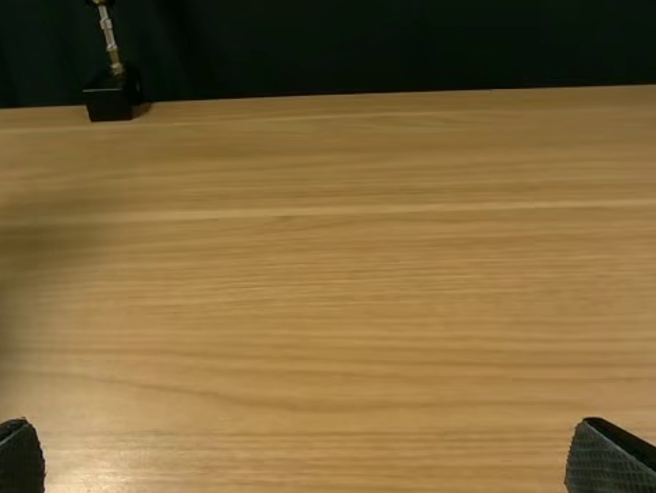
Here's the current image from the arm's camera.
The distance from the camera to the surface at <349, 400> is 27.8 cm.
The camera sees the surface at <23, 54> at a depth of 69.0 cm.
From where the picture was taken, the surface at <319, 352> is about 30.5 cm away.
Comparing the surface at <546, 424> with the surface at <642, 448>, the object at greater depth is the surface at <546, 424>.
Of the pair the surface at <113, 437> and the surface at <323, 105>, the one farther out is the surface at <323, 105>.
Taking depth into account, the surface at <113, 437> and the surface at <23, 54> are 62.3 cm apart.
